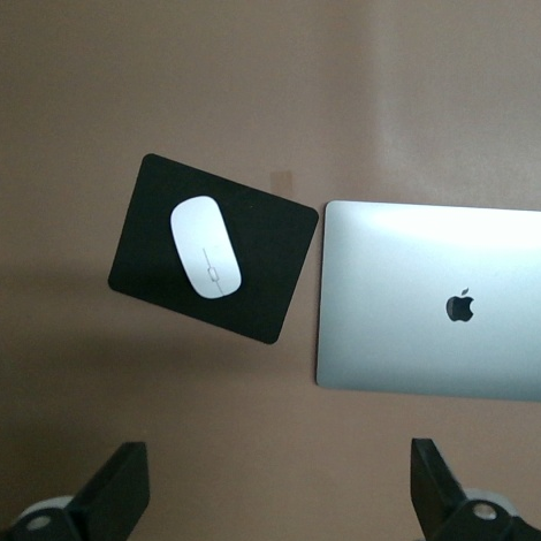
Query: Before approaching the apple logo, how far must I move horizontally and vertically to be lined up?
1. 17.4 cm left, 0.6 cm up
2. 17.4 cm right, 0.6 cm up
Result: 2
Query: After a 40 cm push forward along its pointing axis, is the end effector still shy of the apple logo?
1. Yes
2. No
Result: 2
